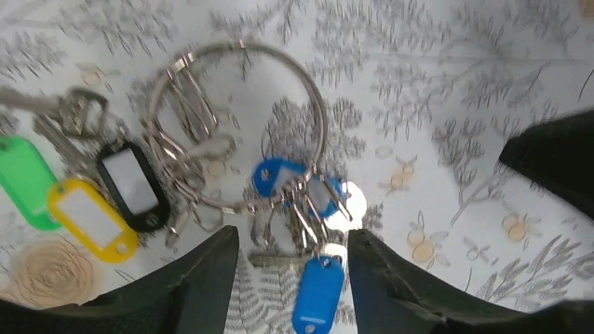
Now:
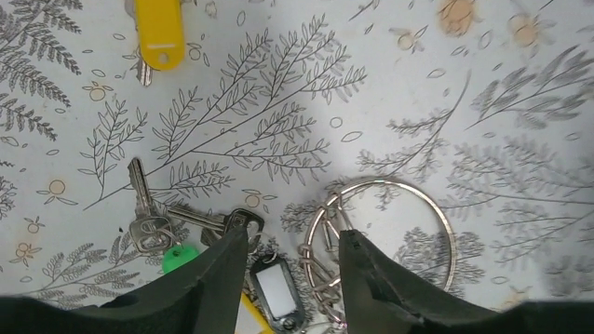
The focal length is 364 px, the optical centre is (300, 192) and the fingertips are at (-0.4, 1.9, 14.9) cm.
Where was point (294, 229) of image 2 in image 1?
[144, 108]
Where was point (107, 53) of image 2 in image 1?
out of view
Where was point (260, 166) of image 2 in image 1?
[95, 37]
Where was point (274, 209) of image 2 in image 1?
[118, 87]
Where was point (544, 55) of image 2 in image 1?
out of view
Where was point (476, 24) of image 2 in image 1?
out of view
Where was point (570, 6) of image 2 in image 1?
out of view
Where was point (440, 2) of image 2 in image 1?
out of view
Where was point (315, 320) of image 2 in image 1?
[180, 211]
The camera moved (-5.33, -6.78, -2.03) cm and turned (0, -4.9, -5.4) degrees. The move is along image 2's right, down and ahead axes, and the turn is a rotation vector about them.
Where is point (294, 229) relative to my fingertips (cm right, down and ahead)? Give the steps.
Match in image 1: (144, 108)
Lens distortion: small
Without the rotation = (144, 108) rotated by (0, 4.9, 5.4) degrees = (188, 98)
Disparity in y = 98 - 229 = -131 px
Pixels from centre = 98 - 192 = -94 px
Depth = (focal length * move down - pixels from centre * move ahead) / disparity = (364 * (-6.78) - (-94) * (-2.03)) / (-131) = (-2467.92 - 190.82) / (-131) = -2658.74 / (-131) = 20.3 cm
Right of the camera = (x - centre x) * depth / focal length = (294 - 300) * 20.3 / 364 = -0.3 cm
Down from the camera = (y - centre y) * depth / focal length = (229 - 192) * 20.3 / 364 = 2.1 cm
Offset = (right, down, depth) - fingertips = (-0.3, 2.1, 20.3) - (-0.4, 1.9, 14.9) = (0.1, 0.2, 5.4) cm
If I closed now, would that point be between the fingertips? no
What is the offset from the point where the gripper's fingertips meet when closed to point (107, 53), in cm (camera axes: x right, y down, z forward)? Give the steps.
Match in image 1: out of view, so can't triangulate
Depth by eye ≈ 18.8 cm
Right of the camera ≈ -10.1 cm
Down from the camera ≈ -7.3 cm
Offset = (right, down, depth) - fingertips = (-10.1, -7.3, 18.8) - (-0.4, 1.9, 14.9) = (-9.7, -9.2, 3.9) cm
If I closed now, would that point be between the fingertips? no
